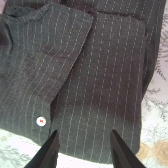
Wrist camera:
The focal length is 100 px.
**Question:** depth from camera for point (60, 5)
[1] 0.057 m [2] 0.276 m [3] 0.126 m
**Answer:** [3]

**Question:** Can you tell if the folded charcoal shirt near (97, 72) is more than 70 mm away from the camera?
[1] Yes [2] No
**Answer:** [1]

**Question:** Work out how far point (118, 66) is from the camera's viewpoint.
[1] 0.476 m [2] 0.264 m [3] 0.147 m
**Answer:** [3]

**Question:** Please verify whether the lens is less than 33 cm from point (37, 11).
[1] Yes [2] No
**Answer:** [1]

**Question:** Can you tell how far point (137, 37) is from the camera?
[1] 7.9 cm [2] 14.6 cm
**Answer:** [2]

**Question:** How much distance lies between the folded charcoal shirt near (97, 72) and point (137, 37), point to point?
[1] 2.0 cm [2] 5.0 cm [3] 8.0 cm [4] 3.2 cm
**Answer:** [3]

